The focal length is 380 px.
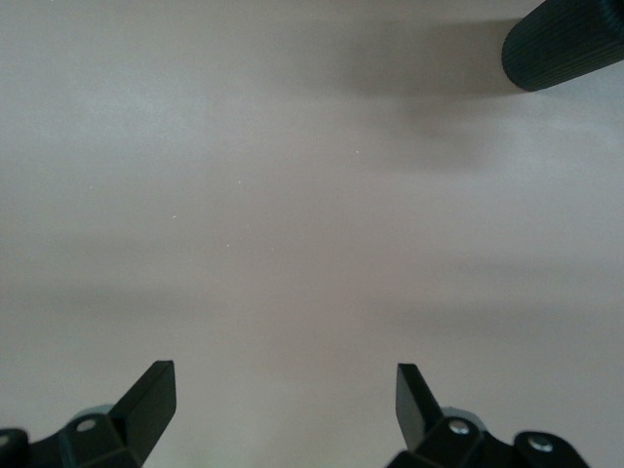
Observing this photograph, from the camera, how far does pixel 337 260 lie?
0.56m

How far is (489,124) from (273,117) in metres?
0.30

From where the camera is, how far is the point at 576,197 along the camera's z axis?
0.53m

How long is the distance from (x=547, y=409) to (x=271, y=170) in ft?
1.85

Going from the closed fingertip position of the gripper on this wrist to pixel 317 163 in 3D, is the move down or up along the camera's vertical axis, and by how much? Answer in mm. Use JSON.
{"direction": "up", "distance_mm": 162}

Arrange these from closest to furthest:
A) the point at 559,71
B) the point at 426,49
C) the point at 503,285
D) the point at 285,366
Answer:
the point at 559,71 → the point at 426,49 → the point at 503,285 → the point at 285,366

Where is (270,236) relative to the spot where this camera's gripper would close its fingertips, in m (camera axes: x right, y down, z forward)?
(-0.054, -0.058, 0.393)

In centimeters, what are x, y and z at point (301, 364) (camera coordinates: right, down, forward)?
(-2.0, 20.2, 59.1)

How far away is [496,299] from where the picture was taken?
1.835ft

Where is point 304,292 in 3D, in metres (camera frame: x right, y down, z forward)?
(-0.015, 0.087, 0.570)

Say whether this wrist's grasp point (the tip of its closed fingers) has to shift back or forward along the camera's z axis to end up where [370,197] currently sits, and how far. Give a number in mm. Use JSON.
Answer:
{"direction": "forward", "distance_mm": 378}

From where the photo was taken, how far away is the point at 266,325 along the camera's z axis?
58.2cm

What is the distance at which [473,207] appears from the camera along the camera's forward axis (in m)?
0.54

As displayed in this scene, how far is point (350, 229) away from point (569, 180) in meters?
0.32

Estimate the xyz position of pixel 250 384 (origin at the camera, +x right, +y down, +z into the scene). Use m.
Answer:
(-0.103, 0.238, 0.601)

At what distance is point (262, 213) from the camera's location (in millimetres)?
552

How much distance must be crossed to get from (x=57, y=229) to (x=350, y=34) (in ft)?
1.69

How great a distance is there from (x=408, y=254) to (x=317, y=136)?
0.21 meters

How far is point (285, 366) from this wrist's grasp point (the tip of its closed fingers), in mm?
454

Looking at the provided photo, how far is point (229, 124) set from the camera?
1.744 ft

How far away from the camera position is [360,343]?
1.904 ft

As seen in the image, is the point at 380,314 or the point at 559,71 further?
the point at 380,314

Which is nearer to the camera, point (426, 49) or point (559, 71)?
point (559, 71)

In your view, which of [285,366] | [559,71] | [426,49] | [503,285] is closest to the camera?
[559,71]

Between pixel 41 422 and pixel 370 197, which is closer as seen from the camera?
pixel 370 197

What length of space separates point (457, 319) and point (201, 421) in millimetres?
443

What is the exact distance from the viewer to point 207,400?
0.61 meters
